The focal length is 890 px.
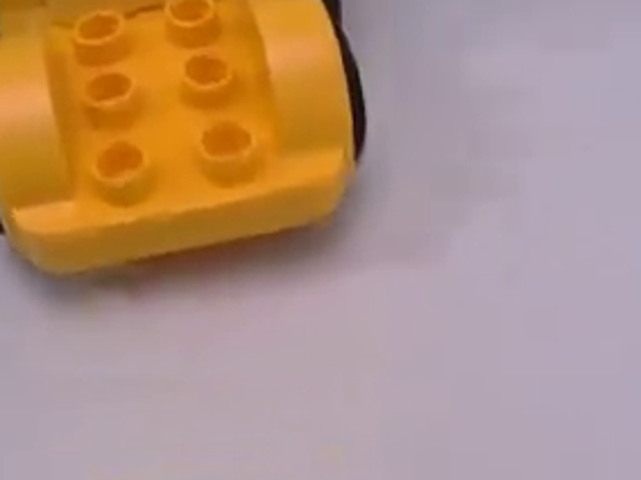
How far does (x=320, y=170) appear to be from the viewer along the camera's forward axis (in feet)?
0.447

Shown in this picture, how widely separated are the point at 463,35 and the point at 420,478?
0.322 ft

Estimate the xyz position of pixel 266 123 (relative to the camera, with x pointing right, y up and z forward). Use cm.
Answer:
(-0.9, 1.8, 13.8)

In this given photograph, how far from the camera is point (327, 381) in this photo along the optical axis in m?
0.136

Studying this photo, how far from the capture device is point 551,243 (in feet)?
0.506

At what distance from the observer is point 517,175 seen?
16.4 cm

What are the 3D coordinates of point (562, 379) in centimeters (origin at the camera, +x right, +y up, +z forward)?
(3.6, -2.1, 13.8)

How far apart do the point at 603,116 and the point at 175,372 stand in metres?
0.094

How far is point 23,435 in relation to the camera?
12.8 centimetres

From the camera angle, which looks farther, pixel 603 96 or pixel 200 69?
pixel 603 96

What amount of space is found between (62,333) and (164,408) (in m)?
0.022

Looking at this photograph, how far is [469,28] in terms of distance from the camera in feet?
0.622

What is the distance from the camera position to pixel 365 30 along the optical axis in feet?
0.619

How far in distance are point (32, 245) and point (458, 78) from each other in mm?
92

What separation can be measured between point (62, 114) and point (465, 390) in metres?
0.075

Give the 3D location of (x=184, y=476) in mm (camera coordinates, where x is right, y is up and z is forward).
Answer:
(-20, -34, 125)

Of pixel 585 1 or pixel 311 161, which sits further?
pixel 585 1

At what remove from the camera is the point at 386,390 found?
13.5 centimetres

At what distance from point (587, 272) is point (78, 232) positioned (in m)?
0.082

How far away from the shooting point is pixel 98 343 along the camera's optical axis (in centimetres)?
13.9
